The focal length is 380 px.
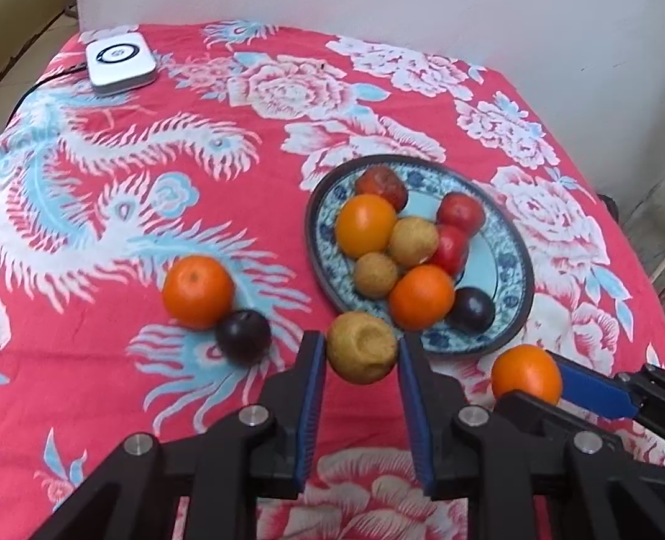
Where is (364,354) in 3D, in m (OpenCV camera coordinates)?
(0.009, 0.026, 0.114)

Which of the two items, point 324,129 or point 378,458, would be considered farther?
point 324,129

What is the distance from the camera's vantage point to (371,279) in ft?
0.61

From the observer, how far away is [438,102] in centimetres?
35.2

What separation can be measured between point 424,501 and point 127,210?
0.727ft

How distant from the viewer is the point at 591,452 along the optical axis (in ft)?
0.20

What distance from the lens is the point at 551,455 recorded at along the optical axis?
0.221 feet

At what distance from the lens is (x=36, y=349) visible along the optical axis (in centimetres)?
14.6

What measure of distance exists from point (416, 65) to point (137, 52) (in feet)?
1.01

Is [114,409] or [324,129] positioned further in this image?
[324,129]

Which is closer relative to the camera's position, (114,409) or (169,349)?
(114,409)

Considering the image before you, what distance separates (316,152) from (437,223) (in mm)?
102

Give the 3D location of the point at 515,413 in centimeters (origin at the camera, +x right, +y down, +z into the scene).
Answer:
(6.9, 5.7, 12.8)

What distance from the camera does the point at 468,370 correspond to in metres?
0.19

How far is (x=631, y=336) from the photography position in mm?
236

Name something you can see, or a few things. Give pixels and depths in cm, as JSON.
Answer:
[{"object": "dark purple plum", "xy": [243, 335], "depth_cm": 15.9}, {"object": "loose orange tangerine", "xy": [198, 292], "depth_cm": 15.9}, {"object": "red cloth", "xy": [82, 256], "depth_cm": 17.9}, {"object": "blue-and-white patterned ceramic plate", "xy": [504, 250], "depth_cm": 24.1}]

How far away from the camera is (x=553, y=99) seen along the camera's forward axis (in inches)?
19.95
